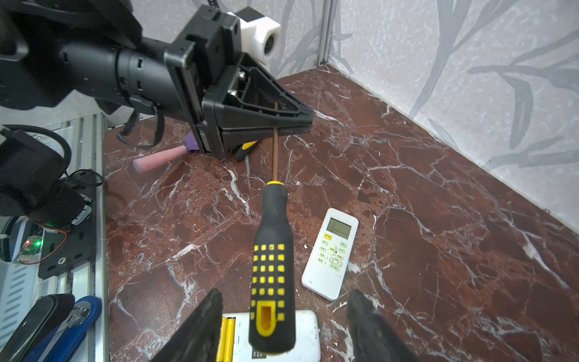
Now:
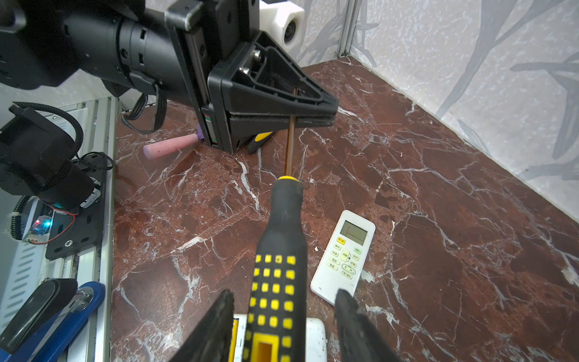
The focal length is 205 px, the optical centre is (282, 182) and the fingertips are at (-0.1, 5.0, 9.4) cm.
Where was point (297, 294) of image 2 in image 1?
[287, 271]
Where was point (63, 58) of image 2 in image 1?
[60, 81]
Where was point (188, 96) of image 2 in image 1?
[183, 115]
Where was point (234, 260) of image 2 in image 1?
[228, 264]
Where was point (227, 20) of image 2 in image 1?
[215, 52]
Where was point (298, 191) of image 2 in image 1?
[284, 194]
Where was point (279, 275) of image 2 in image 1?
[272, 258]
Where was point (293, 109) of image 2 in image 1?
[275, 122]
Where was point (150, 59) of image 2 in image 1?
[148, 85]
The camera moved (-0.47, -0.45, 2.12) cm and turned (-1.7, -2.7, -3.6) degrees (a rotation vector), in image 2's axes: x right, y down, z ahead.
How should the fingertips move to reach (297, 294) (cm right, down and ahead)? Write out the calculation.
In image 1: (287, 271)
Lens distortion: small
Corrected for the turn = (287, 271) rotated by (1.7, 2.7, 3.6) degrees = (291, 264)
Shift in y = 264 - 294 = -30 px
Pixels from centre = 264 - 182 = 82 px
Depth = (focal length × move down - pixels from centre × move ahead) / shift = (205 × (-0.45) - 82 × 2.12) / (-30) = (-92.25 - 173.84) / (-30) = -266.09 / (-30) = 8.9 cm
Right of the camera ≈ 0.7 cm
Down from the camera ≈ 4.6 cm
From the fingertips = (right, down, depth) - fingertips = (0.7, 4.6, 8.9) - (-0.1, 5.0, 9.4) = (0.8, -0.4, -0.5) cm
Is that point where the fingertips would close? yes
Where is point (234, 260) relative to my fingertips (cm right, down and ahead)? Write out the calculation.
In image 1: (228, 264)
Lens distortion: small
Corrected for the turn = (228, 264) rotated by (1.7, 2.7, 3.6) degrees = (234, 253)
Shift in y = 253 - 260 = -7 px, too small to triangulate
Depth ≈ 30.8 cm
Right of the camera ≈ -7.1 cm
Down from the camera ≈ 11.0 cm
From the fingertips = (right, down, depth) - fingertips = (-7.1, 11.0, 30.8) - (-0.1, 5.0, 9.4) = (-7.0, 6.0, 21.4) cm
Is that point where the fingertips would close? no
